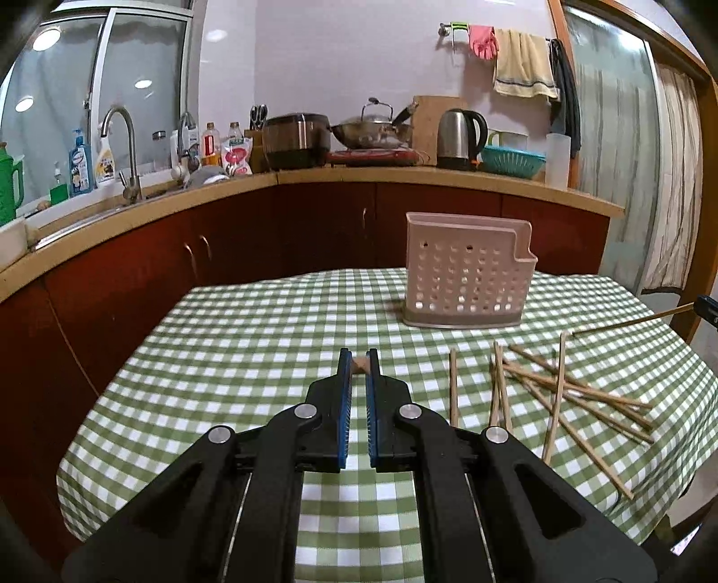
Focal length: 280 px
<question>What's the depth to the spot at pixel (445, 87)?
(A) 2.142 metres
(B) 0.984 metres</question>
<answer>B</answer>
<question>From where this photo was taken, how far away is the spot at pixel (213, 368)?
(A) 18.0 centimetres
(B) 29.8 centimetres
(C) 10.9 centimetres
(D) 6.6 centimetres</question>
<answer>B</answer>
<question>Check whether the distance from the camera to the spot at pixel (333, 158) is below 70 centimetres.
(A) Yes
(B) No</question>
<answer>B</answer>
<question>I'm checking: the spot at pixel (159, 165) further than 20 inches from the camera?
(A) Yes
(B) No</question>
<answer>A</answer>
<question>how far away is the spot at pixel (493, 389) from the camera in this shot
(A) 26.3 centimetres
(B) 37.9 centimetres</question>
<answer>A</answer>
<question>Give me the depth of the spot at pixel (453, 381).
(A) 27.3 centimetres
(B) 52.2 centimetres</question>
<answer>A</answer>
